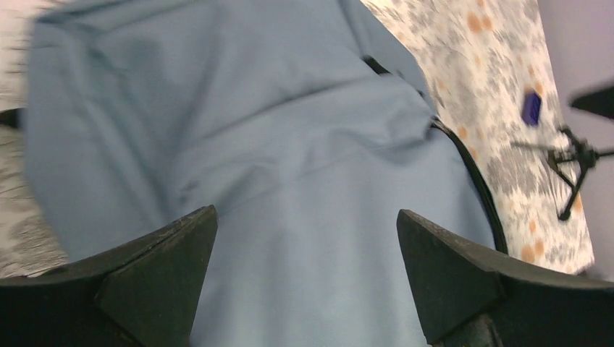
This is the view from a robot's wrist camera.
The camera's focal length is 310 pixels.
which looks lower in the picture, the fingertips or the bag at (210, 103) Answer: the fingertips
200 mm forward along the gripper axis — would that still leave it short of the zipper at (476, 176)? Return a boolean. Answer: false
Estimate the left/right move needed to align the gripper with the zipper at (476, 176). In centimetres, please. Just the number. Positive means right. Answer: +16.6
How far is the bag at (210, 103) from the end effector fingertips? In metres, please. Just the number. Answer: 0.122
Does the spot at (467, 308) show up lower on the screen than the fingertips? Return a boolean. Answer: true
